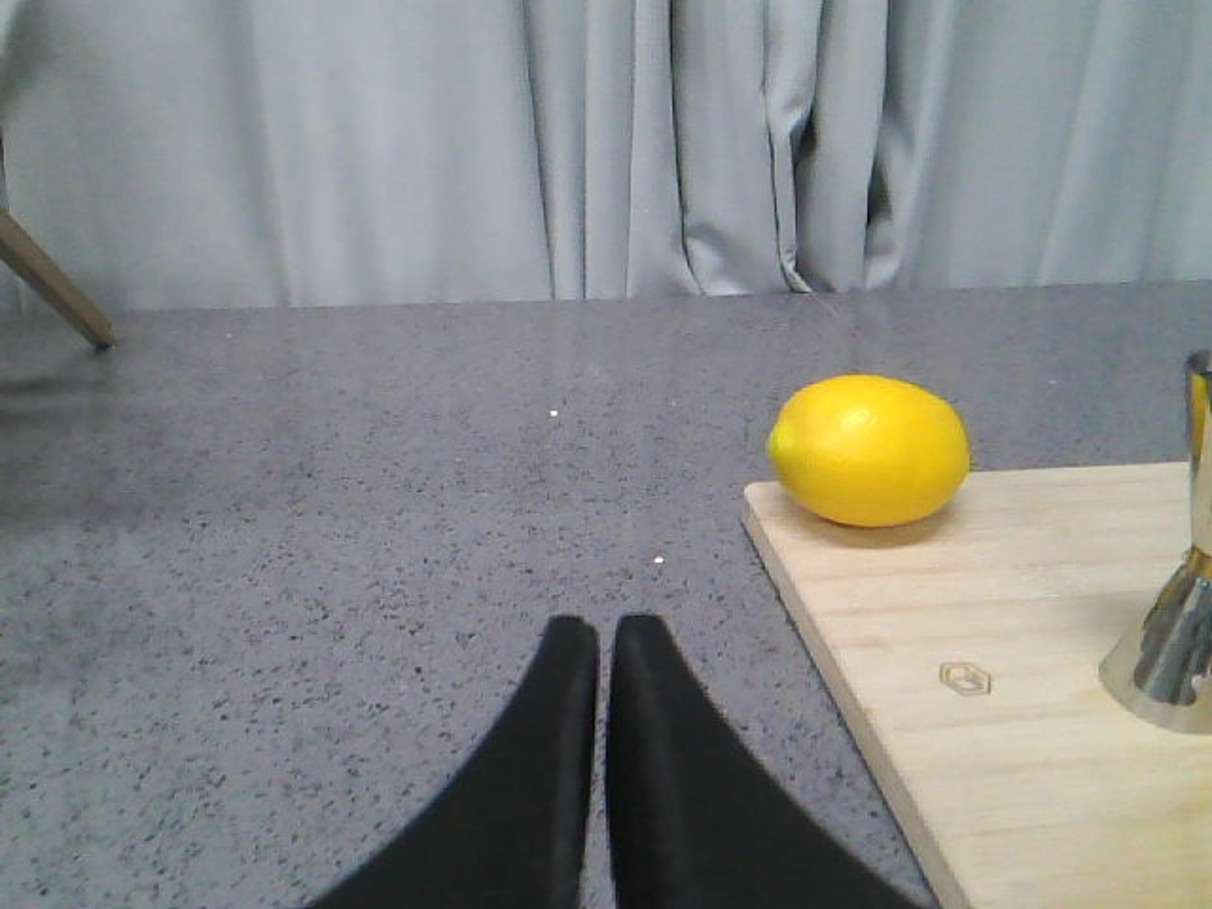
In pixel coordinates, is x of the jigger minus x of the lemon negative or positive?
positive
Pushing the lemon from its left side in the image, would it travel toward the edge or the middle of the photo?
the edge
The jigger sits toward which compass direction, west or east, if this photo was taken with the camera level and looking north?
east
